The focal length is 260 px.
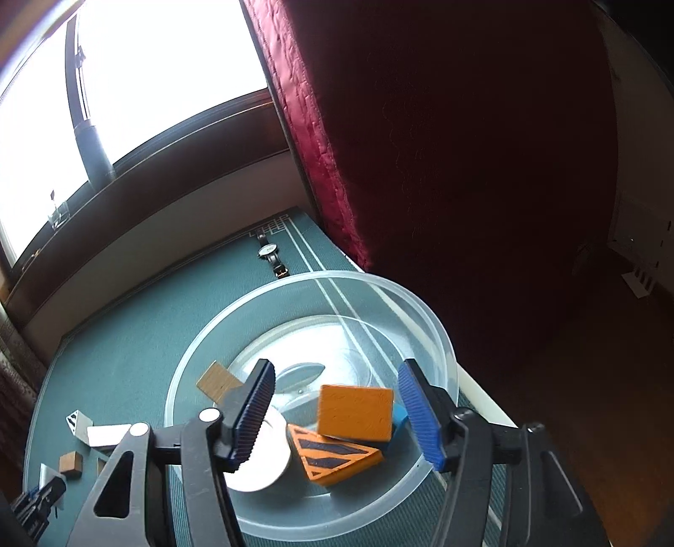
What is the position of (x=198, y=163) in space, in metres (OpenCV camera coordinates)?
(-0.277, -0.260, 0.407)

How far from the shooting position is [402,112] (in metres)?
0.236

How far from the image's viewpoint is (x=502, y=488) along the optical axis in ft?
0.344

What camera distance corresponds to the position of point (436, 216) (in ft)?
1.044

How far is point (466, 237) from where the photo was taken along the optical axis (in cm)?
35.0

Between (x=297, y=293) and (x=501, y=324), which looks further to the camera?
(x=501, y=324)

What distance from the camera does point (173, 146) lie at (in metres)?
0.365

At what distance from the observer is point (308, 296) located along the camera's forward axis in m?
0.277

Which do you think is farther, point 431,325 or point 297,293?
point 297,293

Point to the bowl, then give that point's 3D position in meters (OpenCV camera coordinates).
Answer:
[433,328], at (0.067, 0.023, 0.177)

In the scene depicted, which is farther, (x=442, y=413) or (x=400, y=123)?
(x=400, y=123)

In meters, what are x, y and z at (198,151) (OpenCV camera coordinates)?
(-0.275, -0.281, 0.393)

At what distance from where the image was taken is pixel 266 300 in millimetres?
263

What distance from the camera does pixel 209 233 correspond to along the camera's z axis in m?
0.490

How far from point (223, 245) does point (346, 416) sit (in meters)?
0.450

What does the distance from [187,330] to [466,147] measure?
441mm

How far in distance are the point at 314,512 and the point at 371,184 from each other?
315mm

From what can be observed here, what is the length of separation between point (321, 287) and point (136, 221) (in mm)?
453
